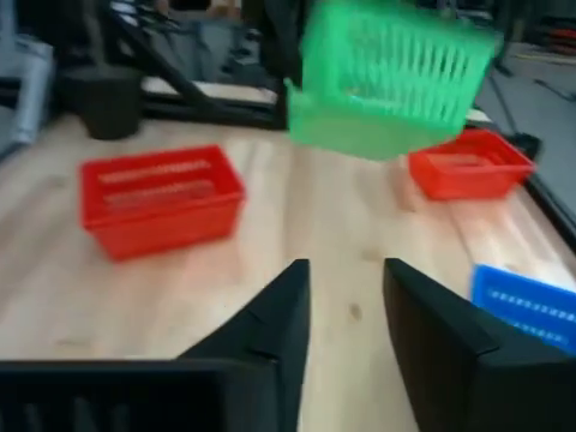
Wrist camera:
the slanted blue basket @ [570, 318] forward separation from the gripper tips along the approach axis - 7.1 inches
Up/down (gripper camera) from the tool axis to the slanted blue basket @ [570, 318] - down
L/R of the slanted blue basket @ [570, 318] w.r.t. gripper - right
